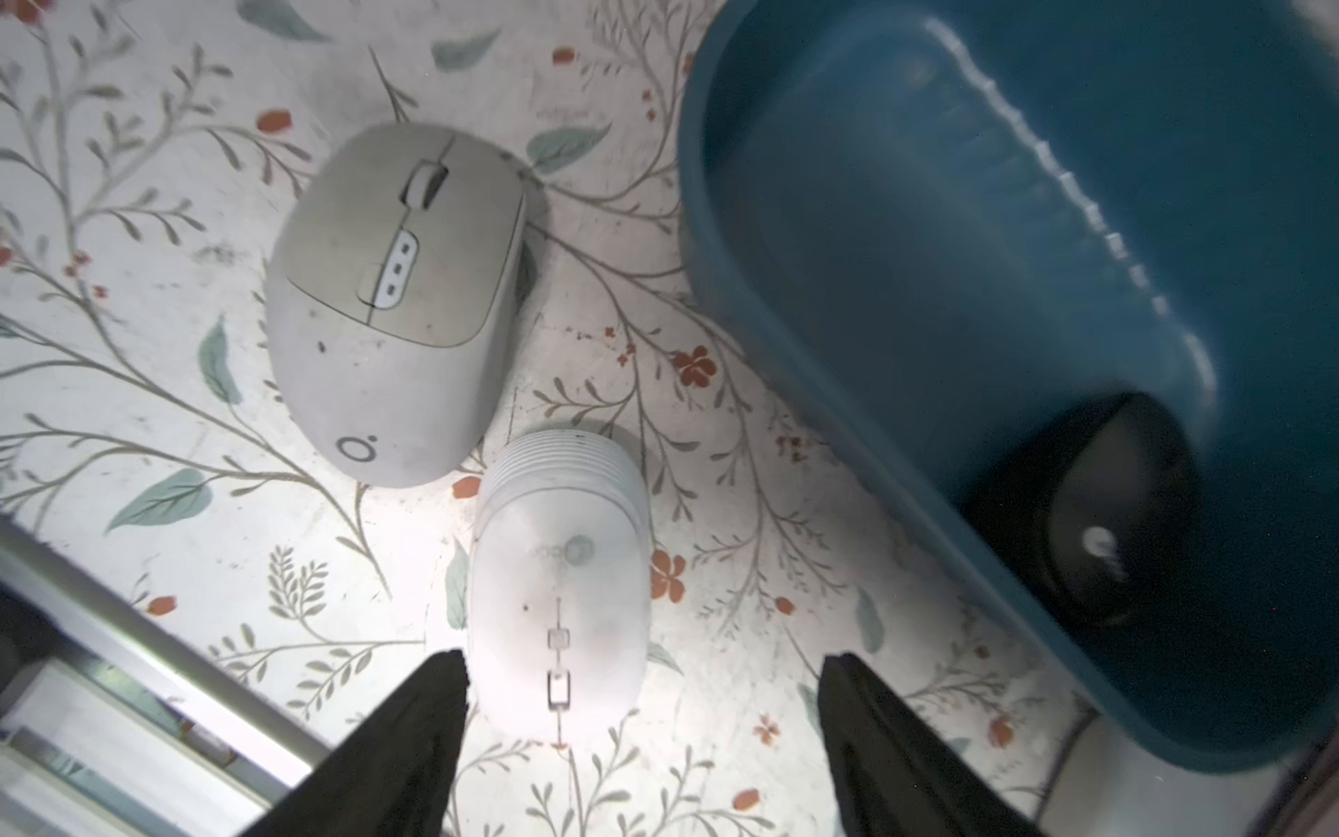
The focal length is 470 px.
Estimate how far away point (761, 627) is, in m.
0.180
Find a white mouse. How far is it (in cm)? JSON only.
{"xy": [560, 565], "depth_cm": 14.1}
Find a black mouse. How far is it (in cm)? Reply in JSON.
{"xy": [1085, 507], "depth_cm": 15.9}
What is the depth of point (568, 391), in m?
0.172
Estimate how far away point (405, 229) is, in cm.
13.2
